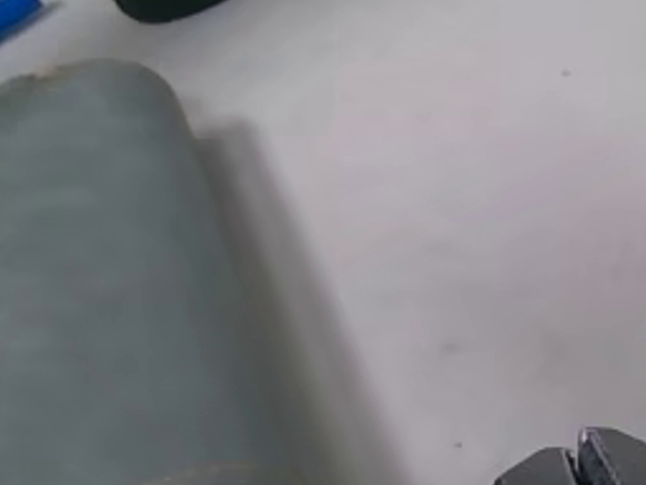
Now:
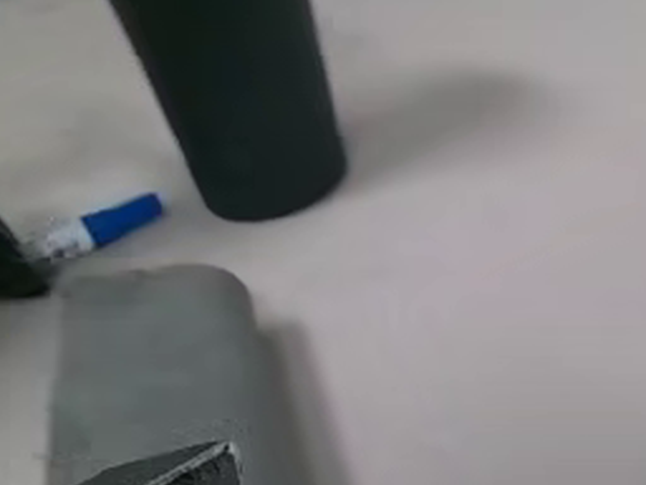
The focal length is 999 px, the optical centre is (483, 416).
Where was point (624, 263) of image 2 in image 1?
out of view
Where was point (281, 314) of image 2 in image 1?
[221, 117]
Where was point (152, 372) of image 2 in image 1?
[48, 193]
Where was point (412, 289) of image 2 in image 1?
[378, 60]
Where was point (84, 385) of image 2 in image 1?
out of view
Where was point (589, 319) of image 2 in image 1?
[609, 56]
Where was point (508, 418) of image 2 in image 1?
[520, 191]
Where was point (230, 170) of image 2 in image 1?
out of view
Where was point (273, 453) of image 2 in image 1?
[214, 272]
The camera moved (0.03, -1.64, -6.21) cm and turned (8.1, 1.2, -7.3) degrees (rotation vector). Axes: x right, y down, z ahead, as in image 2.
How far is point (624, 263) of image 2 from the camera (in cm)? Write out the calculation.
Match in image 1: out of view, so can't triangulate
Estimated depth ~ 31.4 cm
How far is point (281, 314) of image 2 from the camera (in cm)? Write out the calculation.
Match in image 1: (221, 117)
Lens distortion: small
Corrected for the turn = (221, 117) rotated by (-8.1, -1.2, 7.3) degrees = (238, 233)
Disparity in y = 233 - 314 = -81 px
Pixels from centre = 233 - 416 = -183 px
Depth = (focal length * move down - pixels from centre * move ahead) / disparity = (999 * (-1.64) - (-183) * (-6.21)) / (-81) = (-1638.36 - 1136.43) / (-81) = -2774.79 / (-81) = 34.3 cm
